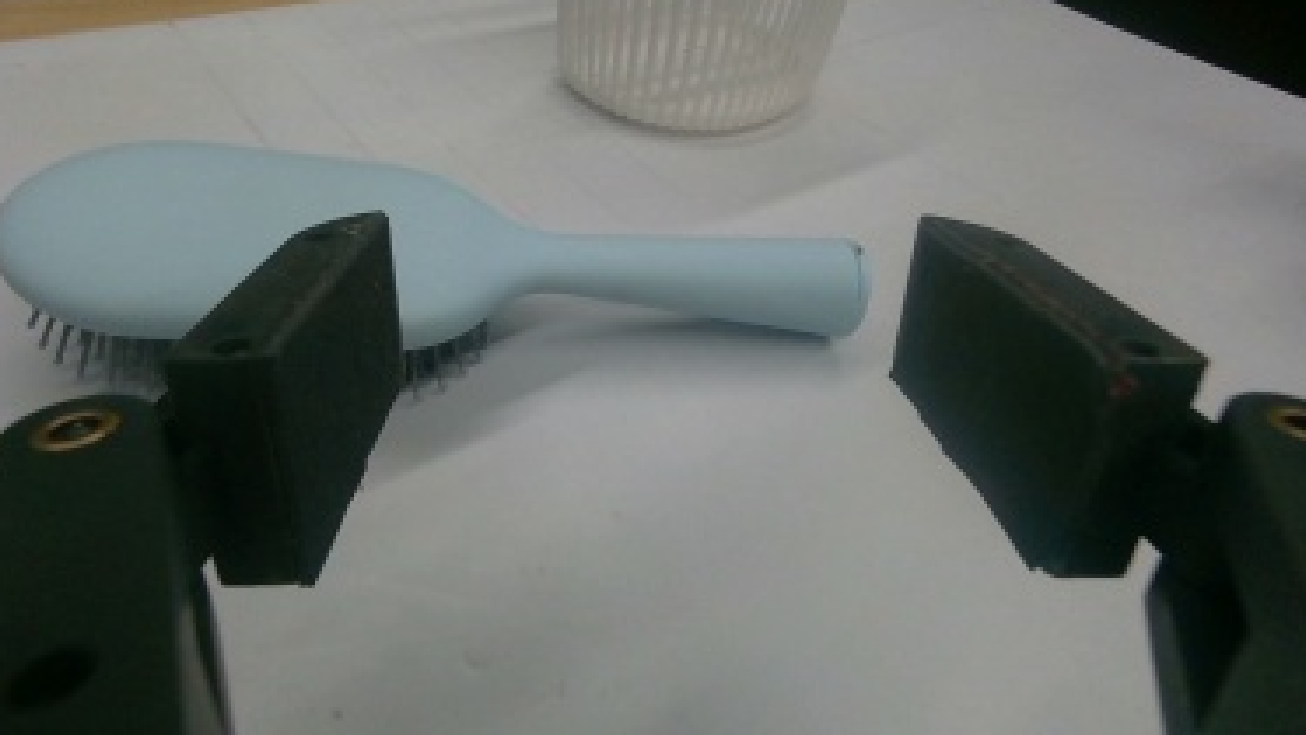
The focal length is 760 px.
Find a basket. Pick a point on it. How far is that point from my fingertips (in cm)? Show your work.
Where the fingertips would meet: at (646, 282), depth ≈ 10.8 cm
Basket: at (712, 1), depth ≈ 28.3 cm
Ahead = object depth - fingertip depth = 28.3 - 10.8 = 17.5 cm
Right of the fingertips ≈ 3.2 cm
Down from the fingertips ≈ -11.3 cm
Distance = sqrt(ahead^2 + right^2 + down^2) = sqrt(17.5^2 + 3.2^2 + (-11.3)^2) = 21.1 cm
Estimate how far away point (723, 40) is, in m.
0.295
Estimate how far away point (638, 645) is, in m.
0.162
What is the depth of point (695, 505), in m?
0.190
